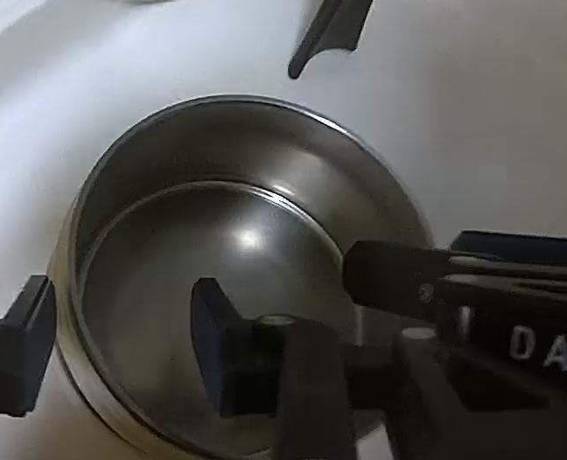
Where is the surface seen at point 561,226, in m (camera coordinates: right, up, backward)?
(0.178, -0.003, -0.387)

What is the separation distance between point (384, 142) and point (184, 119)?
0.201 m

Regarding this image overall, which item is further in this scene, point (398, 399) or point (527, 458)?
point (398, 399)

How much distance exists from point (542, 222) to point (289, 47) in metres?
0.195

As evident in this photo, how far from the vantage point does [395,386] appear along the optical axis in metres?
0.096

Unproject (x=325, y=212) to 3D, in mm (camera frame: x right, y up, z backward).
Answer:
(14, 6, -223)

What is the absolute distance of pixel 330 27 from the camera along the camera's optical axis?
369mm

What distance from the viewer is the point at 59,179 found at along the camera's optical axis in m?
0.295

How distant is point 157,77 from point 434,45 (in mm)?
211

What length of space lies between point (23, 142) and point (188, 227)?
0.431 feet

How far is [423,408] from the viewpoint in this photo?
0.081 metres

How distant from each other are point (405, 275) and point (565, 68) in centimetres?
38.5

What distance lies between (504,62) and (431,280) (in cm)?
35.2

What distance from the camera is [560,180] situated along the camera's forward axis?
41.1 centimetres

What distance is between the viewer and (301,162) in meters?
0.217

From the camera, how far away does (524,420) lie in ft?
0.249

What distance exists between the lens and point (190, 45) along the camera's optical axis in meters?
0.374

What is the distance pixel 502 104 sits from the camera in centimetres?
43.4

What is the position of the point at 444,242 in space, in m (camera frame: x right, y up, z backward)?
(0.089, -0.009, -0.350)
